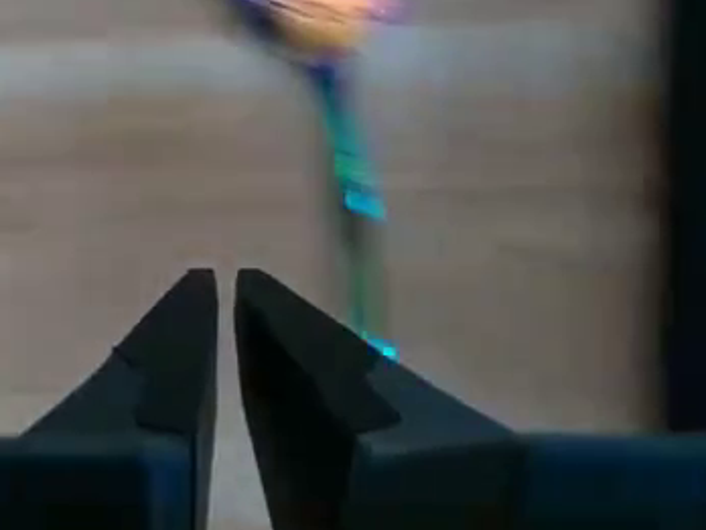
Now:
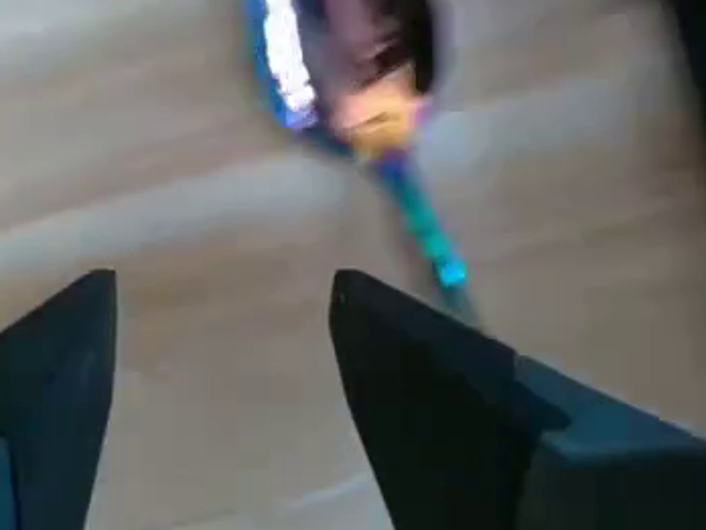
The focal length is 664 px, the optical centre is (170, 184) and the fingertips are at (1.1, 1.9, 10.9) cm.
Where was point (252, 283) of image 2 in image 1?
[147, 161]
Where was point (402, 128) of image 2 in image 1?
[347, 31]
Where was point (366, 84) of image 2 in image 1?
out of view
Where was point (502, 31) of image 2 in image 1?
out of view
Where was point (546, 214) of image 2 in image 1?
[474, 162]
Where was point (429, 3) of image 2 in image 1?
out of view
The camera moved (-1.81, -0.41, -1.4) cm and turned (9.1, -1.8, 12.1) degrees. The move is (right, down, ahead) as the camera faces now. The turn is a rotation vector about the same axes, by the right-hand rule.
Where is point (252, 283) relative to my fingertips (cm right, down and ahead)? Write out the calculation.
Same point in image 1: (147, 161)
Lens distortion: small
Corrected for the turn = (147, 161) rotated by (-9.1, 1.8, -12.1) degrees = (174, 269)
Shift in x = 174 - 252 = -78 px
Pixels from centre = 174 - 170 = 4 px
Depth = (focal length × move right - pixels from centre × move ahead) / shift = (664 × (-1.81) - 4 × (-1.4)) / (-78) = (-1201.84 - (-5.6)) / (-78) = -1196.24 / (-78) = 15.3 cm
Right of the camera = (x - centre x) × depth / focal length = (252 - 170) × 15.3 / 664 = 1.9 cm
Down from the camera = (y - centre y) × depth / focal length = (283 - 184) × 15.3 / 664 = 2.3 cm
Offset = (right, down, depth) - fingertips = (1.9, 2.3, 15.3) - (1.1, 1.9, 10.9) = (0.8, 0.4, 4.4) cm
Is that point where the fingertips would close? no
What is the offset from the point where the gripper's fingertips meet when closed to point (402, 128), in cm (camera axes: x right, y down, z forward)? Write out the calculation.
Same point in image 1: (347, 31)
Lens distortion: small
Corrected for the turn = (347, 31) rotated by (-9.1, 1.8, -12.1) degrees = (340, 103)
Shift in x = 340 - 402 = -62 px
Pixels from centre = 340 - 170 = 170 px
Depth = (focal length × move right - pixels from centre × move ahead) / shift = (664 × (-1.81) - 170 × (-1.4)) / (-62) = (-1201.84 - (-238)) / (-62) = -963.84 / (-62) = 15.5 cm
Right of the camera = (x - centre x) × depth / focal length = (402 - 170) × 15.5 / 664 = 5.4 cm
Down from the camera = (y - centre y) × depth / focal length = (128 - 184) × 15.5 / 664 = -1.3 cm
Offset = (right, down, depth) - fingertips = (5.4, -1.3, 15.5) - (1.1, 1.9, 10.9) = (4.3, -3.2, 4.6) cm
Is that point where the fingertips would close? no
